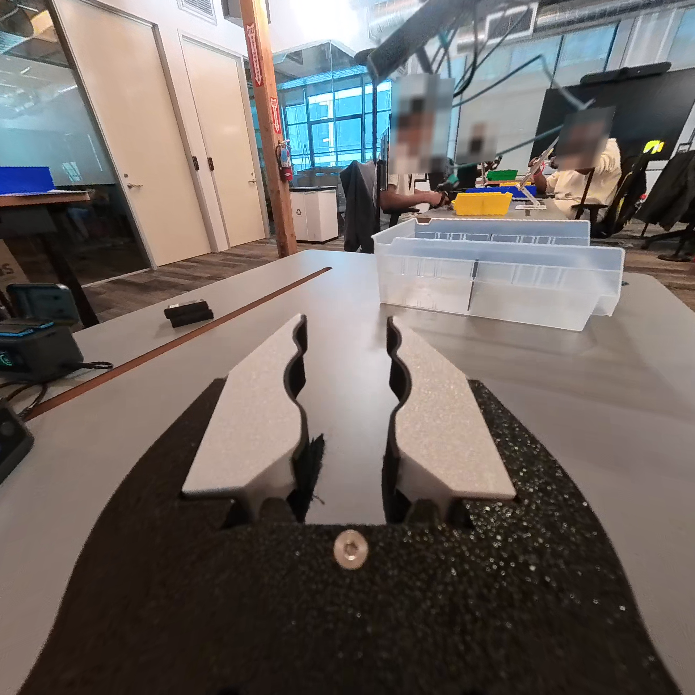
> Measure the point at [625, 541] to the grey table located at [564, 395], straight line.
That's roughly 0.13 m.
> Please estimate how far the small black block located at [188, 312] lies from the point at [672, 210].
Best guess: 4.89 m.
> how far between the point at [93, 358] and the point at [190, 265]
I'd say 3.87 m.
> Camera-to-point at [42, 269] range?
Its depth is about 2.84 m.
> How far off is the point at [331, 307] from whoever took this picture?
Looks like 0.46 m.
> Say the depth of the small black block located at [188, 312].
Somewhere near 0.42 m.
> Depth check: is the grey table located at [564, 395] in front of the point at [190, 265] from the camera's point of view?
Yep
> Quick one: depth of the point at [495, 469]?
Roughly 0.07 m.
